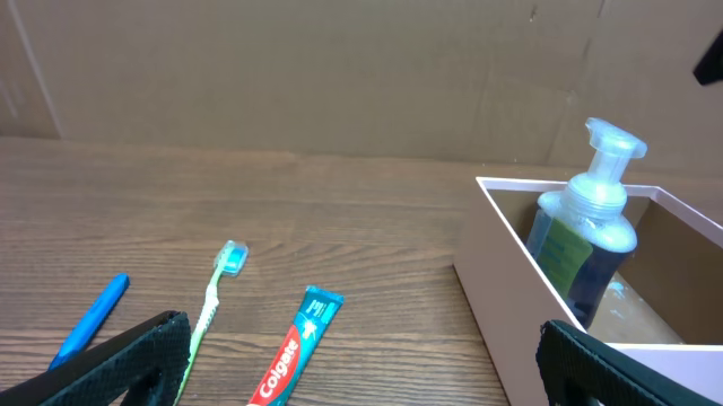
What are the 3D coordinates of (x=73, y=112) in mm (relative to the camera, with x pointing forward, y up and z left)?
(563, 143, 448)

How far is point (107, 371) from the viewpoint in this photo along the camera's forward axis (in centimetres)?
6.6

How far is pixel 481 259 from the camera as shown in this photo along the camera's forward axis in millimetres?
304

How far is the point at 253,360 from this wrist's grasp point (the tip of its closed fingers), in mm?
211

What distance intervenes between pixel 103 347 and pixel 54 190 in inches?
20.08

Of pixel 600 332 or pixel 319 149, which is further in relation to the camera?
pixel 319 149

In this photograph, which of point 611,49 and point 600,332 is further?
point 611,49

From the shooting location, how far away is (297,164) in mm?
572

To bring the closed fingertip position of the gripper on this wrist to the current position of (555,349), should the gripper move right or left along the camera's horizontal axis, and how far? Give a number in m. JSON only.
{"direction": "right", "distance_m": 0.047}

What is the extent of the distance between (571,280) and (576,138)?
1.400 feet

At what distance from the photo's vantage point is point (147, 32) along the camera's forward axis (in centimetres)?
50.7

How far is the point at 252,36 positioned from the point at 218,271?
349 mm

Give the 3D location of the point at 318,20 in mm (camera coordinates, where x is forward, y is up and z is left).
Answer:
(509, 256, 62)

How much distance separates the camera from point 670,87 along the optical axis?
1.902 feet

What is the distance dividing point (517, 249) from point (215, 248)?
11.40 inches

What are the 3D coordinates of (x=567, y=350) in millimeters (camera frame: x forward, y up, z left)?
(83, -33, -47)

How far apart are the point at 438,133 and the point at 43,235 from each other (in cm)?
53.3

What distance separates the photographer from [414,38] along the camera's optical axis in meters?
0.527

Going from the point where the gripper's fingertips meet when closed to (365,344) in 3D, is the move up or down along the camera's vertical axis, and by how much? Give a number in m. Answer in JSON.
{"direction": "down", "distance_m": 0.078}

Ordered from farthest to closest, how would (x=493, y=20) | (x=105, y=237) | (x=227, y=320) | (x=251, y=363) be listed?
(x=493, y=20)
(x=105, y=237)
(x=227, y=320)
(x=251, y=363)

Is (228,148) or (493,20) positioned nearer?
(493,20)

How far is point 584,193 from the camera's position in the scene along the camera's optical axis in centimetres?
27.2

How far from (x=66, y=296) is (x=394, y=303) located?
283 mm

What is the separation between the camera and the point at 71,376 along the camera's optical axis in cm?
6.0

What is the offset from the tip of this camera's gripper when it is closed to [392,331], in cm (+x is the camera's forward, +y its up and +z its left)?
(21.0, -7.2, -2.6)

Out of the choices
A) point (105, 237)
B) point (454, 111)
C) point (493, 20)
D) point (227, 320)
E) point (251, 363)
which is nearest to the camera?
point (251, 363)

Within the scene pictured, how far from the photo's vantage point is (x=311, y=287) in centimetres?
33.1
